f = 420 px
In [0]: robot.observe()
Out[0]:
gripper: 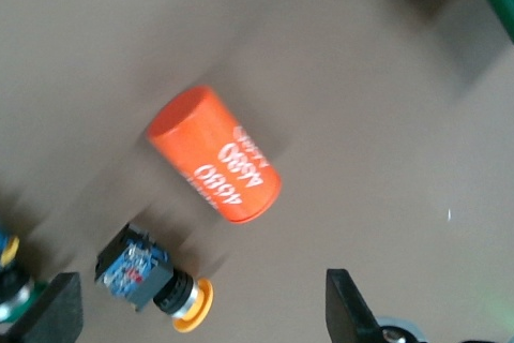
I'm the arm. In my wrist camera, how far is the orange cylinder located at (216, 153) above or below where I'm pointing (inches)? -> up: 1.5 inches
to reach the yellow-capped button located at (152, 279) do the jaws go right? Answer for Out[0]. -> no
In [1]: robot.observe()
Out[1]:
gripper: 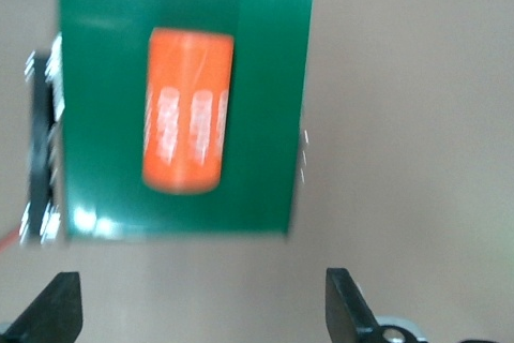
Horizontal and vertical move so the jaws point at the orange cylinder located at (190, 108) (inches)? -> left: 0.6 inches and up: 2.5 inches
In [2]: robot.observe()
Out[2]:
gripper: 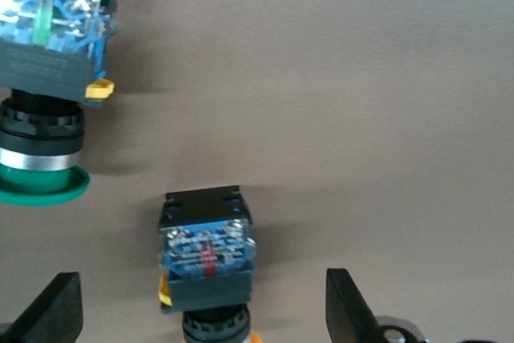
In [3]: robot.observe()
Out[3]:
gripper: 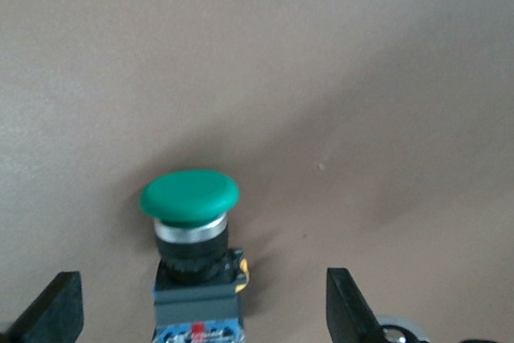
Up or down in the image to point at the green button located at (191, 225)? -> up
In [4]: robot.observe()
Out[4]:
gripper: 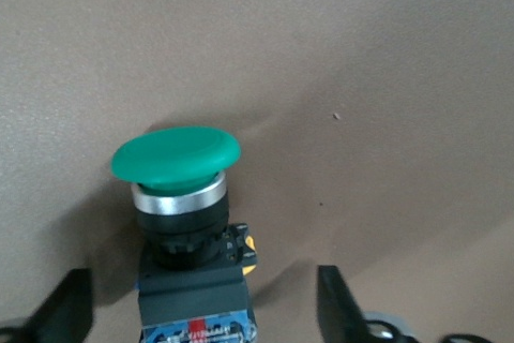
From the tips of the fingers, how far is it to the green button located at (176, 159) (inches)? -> about 2.7 inches
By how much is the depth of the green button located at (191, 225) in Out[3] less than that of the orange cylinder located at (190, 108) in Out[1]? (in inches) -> 3.3 inches
